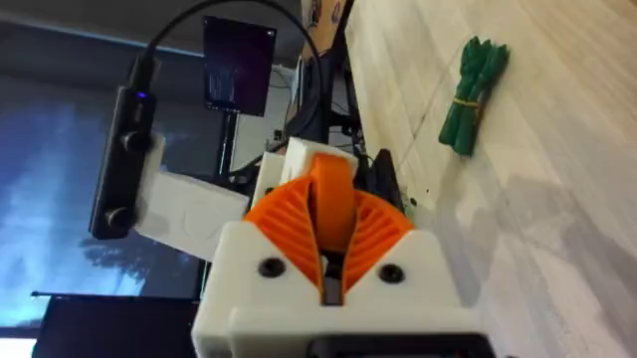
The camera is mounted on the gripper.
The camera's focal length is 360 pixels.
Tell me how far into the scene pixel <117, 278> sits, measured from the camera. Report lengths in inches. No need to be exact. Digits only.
93
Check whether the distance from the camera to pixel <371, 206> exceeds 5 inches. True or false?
true
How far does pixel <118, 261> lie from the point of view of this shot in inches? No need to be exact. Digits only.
94
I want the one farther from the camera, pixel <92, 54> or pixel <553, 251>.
pixel <92, 54>
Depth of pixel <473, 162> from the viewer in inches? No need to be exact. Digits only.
13
